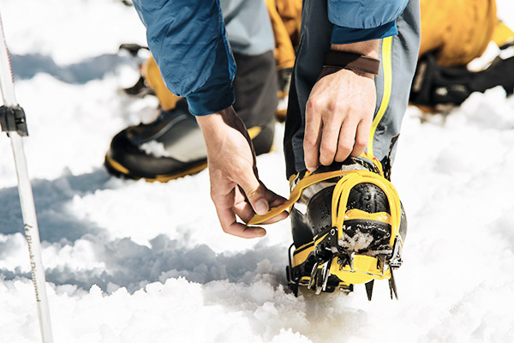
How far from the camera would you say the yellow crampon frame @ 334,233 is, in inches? 40.5 inches
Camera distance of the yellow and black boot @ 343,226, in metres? 1.025 metres
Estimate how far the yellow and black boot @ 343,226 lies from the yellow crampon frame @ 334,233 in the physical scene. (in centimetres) 1.5 centimetres
